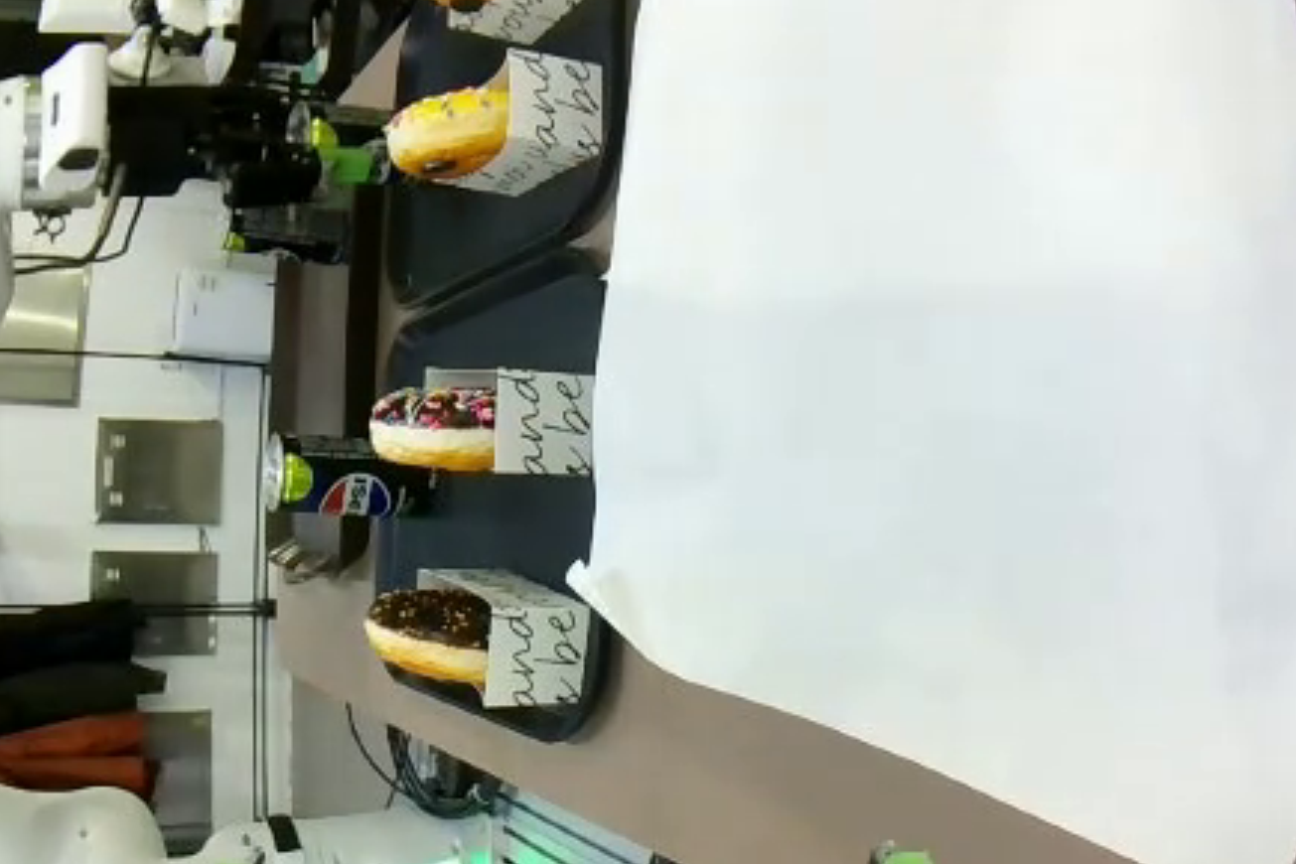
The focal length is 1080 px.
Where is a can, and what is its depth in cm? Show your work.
Location: (314, 472)
Endpoints: (263, 470), (432, 483)
Apparent span = sqrt((432 - 263)**2 + (483 - 470)**2) = 169 px
True span ~ 11.8 cm
Distance from the camera = focal length * true span / apparent span = 1080 * 11.8 / 169 = 75.4 cm
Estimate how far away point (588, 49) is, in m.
0.549
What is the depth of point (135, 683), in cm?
349.1
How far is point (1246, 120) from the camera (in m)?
0.219
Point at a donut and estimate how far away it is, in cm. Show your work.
Location: (418, 427)
Endpoints: (432, 391), (432, 466)
Apparent span = 466 - 391 = 75 px
True span ~ 3.9 cm
Distance from the camera = focal length * true span / apparent span = 1080 * 3.9 / 75 = 56.2 cm
